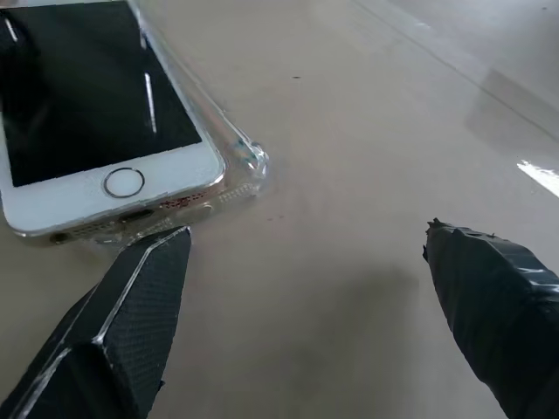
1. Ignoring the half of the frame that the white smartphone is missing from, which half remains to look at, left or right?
left
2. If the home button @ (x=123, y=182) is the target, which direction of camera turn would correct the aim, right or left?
left
